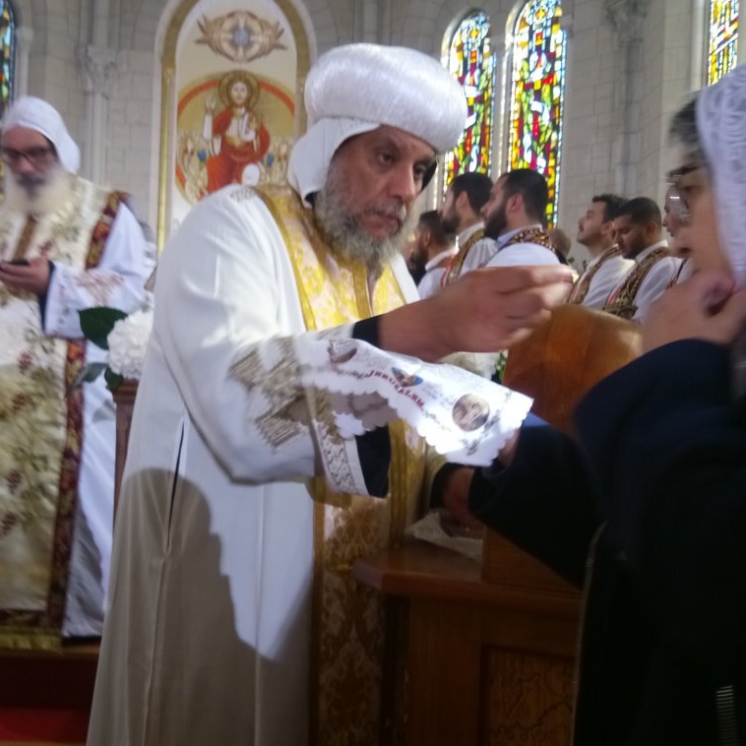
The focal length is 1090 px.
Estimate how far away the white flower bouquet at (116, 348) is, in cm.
379.3
